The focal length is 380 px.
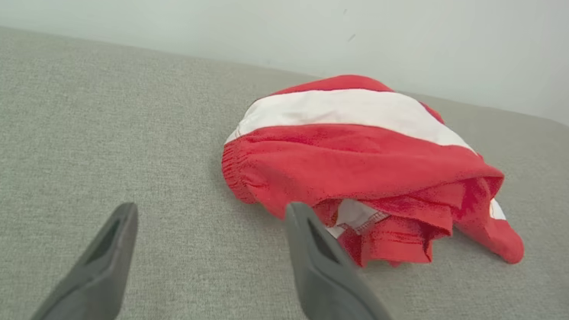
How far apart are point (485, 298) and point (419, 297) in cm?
6.0

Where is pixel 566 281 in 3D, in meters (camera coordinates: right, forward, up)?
(0.232, 0.346, -0.102)

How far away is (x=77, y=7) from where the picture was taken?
468 mm

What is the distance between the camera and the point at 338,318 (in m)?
0.075

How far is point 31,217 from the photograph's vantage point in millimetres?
193

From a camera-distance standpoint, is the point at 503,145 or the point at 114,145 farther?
the point at 503,145

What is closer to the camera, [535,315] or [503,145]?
[535,315]

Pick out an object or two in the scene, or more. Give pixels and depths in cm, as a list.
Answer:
- garment (361,155): 23.5 cm

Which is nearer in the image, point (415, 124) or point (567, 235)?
point (415, 124)

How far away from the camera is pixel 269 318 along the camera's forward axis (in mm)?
212

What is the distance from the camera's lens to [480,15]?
0.665 meters

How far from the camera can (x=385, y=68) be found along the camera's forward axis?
0.689 m

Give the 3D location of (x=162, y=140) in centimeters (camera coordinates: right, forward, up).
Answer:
(-9.4, 27.5, 1.5)

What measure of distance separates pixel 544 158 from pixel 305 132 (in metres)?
0.411

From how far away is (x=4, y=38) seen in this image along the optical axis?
311 millimetres

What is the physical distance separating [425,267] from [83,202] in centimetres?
24.2

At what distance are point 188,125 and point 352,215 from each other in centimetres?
14.6

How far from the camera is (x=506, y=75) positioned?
77.5 centimetres
